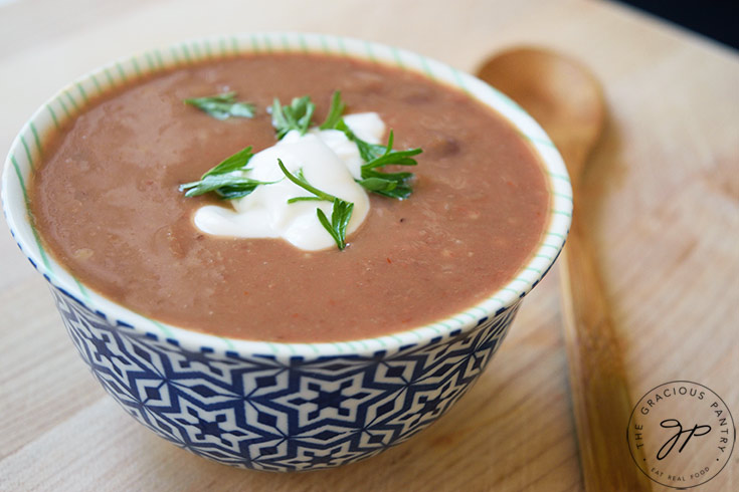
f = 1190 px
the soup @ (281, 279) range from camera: 24.3 centimetres
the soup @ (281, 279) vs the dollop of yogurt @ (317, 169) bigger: the soup
